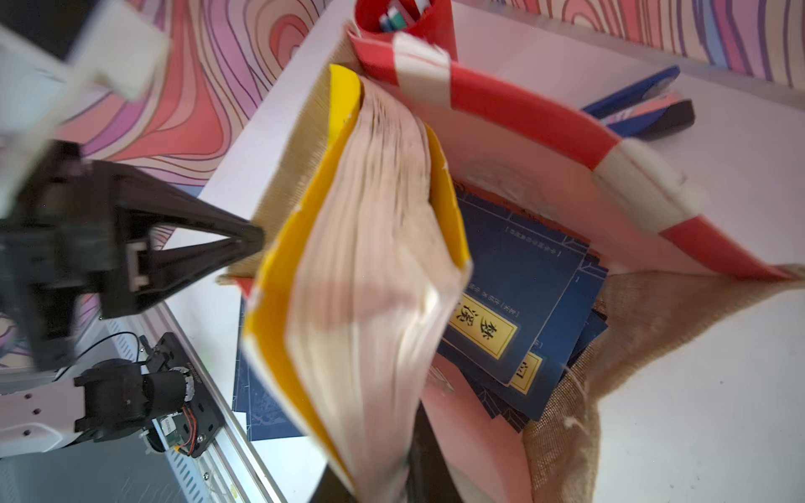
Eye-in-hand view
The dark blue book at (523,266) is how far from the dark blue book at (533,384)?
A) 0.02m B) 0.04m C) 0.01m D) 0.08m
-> D) 0.08m
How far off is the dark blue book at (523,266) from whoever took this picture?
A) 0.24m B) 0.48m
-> A) 0.24m
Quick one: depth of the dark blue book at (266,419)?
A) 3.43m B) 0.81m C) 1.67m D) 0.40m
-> D) 0.40m
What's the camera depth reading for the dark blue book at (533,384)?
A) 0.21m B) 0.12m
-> A) 0.21m
